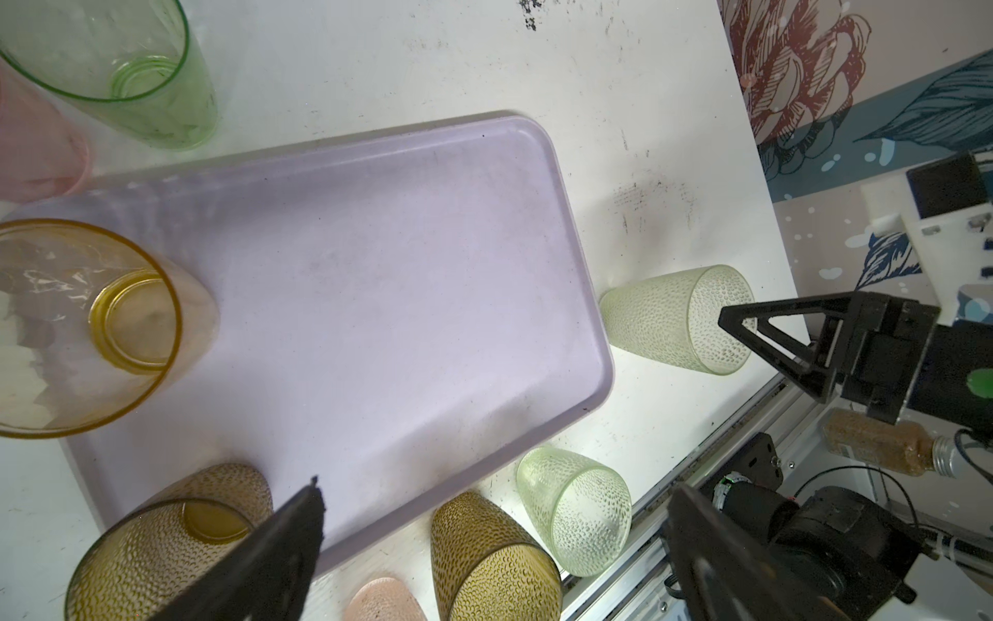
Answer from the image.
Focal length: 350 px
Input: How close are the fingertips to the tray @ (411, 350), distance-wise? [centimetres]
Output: It's 20.1 centimetres.
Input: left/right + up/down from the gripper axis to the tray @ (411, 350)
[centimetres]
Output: It's 6.4 centimetres to the left and 7.2 centimetres down.
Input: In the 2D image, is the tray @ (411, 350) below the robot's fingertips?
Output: No.
